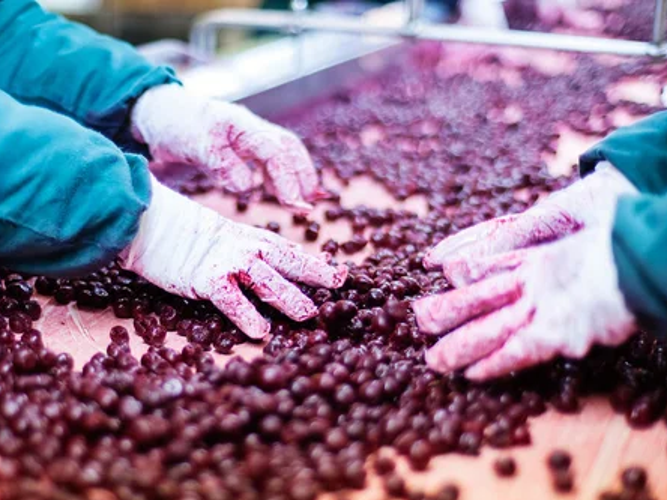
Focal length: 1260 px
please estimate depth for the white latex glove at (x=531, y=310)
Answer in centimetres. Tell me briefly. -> The z-distance from the camera to the white latex glove at (x=531, y=310) is 104.6 centimetres.
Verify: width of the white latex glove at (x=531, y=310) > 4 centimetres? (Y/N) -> Y
